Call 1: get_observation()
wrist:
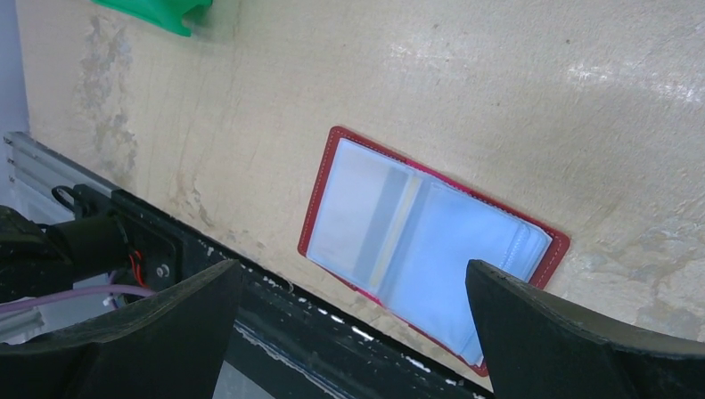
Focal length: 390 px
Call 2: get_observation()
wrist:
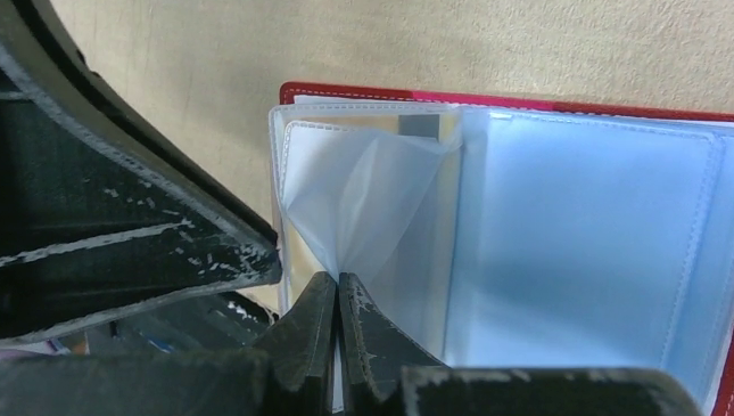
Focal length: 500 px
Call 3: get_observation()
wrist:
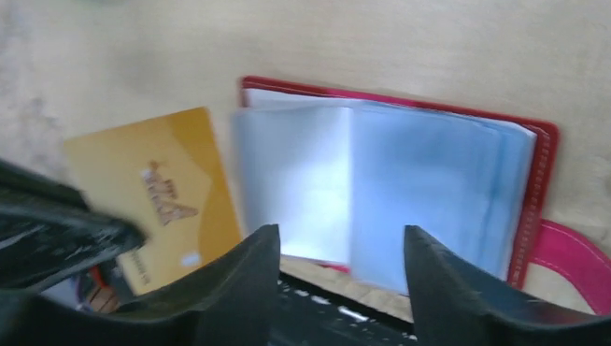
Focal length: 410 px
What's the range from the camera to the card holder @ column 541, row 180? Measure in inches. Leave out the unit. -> 5.9
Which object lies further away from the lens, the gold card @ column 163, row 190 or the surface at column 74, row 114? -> surface at column 74, row 114
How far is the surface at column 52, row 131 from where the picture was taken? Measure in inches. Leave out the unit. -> 15.1
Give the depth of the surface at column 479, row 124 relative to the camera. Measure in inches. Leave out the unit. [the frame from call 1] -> 8.4
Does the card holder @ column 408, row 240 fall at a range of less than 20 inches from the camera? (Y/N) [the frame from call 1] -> Y
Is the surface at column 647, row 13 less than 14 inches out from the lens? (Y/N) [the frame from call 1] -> Y
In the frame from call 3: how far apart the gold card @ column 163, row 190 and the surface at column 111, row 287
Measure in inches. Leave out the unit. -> 10.8
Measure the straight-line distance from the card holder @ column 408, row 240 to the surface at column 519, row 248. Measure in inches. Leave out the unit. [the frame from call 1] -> 2.6
